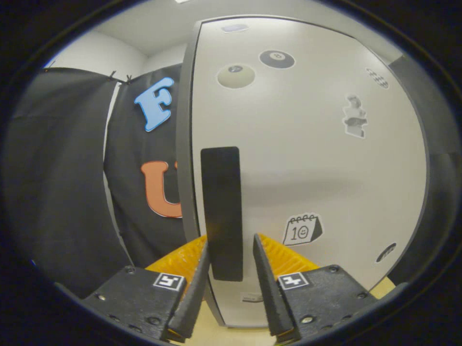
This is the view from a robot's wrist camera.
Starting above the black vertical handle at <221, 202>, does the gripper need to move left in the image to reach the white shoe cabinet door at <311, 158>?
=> no
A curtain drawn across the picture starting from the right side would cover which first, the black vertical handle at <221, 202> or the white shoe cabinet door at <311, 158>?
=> the white shoe cabinet door
